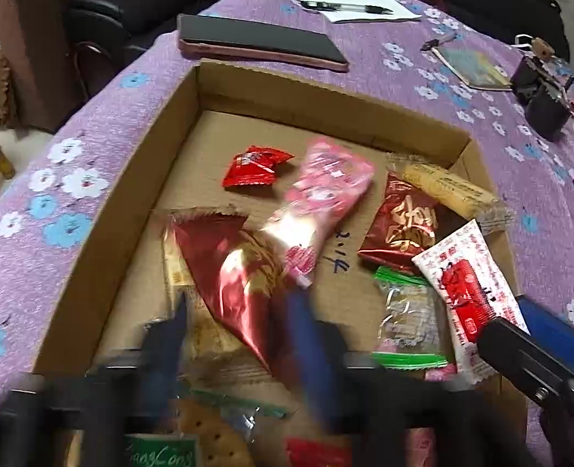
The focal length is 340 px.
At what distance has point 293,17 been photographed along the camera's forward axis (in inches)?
13.45

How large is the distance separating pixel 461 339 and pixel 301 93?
0.174m

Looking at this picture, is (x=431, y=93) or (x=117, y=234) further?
(x=431, y=93)

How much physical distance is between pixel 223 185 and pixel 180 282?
67 millimetres

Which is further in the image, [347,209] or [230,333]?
[347,209]

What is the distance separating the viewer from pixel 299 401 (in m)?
0.137

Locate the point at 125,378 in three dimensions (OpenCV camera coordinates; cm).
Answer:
(-3.7, 3.6, 6.9)

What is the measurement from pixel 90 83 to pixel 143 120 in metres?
1.190

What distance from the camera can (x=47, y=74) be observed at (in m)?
0.898

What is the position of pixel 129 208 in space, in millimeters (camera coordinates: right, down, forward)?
(-76, -11, 149)

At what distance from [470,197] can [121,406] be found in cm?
19.0

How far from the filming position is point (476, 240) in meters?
0.148

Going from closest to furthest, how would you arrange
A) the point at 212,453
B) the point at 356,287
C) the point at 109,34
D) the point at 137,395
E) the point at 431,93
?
the point at 137,395, the point at 212,453, the point at 356,287, the point at 431,93, the point at 109,34

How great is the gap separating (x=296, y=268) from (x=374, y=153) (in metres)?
0.122

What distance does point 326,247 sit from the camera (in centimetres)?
18.2

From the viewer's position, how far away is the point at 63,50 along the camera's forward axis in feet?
2.946

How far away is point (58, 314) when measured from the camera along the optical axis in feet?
0.339

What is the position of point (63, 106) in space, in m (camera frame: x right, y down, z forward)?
(-0.891, -0.505, 1.070)

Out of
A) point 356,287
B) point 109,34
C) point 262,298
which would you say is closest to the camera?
point 262,298

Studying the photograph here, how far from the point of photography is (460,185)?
187mm

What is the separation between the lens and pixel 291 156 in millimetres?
198

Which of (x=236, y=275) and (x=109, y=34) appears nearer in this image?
(x=236, y=275)

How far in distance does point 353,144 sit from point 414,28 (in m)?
0.318
